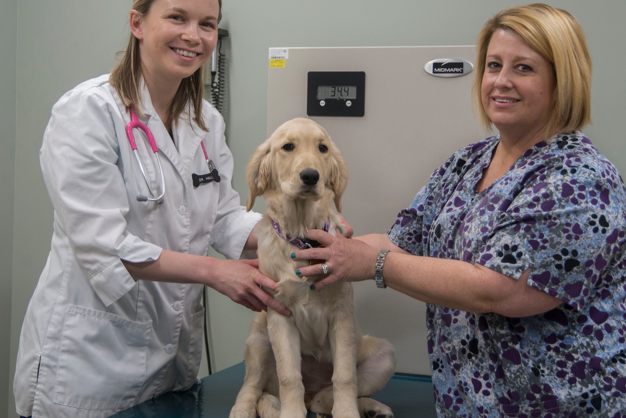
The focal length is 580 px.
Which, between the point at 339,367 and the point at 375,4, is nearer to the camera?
the point at 339,367

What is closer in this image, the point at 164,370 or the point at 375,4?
the point at 164,370

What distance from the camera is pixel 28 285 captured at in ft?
10.5

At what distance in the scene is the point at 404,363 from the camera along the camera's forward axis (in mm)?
2115

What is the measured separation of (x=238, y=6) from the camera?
2808 millimetres

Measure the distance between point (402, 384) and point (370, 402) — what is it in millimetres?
406

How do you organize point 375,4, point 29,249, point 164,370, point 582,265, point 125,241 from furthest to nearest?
1. point 29,249
2. point 375,4
3. point 164,370
4. point 125,241
5. point 582,265

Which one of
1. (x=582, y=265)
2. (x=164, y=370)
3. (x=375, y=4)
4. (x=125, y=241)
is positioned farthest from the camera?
(x=375, y=4)

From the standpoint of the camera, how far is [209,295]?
2.93 meters

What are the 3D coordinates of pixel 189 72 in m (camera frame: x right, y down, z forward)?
(-0.35, -0.39, 1.65)

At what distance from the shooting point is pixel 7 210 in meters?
3.20

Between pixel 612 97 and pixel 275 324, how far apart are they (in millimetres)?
1666

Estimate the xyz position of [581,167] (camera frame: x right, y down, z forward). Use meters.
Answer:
(0.57, -0.09, 1.20)

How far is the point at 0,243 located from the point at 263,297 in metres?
2.26

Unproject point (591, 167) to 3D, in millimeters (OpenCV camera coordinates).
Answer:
(592, -88, 1200)

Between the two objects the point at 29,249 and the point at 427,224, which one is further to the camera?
the point at 29,249

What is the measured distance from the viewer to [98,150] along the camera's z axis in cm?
149

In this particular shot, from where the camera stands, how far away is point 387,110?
83.6 inches

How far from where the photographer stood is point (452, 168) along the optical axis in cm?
160

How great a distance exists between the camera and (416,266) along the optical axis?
1315 millimetres

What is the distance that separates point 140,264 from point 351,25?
163cm

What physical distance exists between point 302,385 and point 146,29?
106cm

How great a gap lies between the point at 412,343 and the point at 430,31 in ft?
4.37
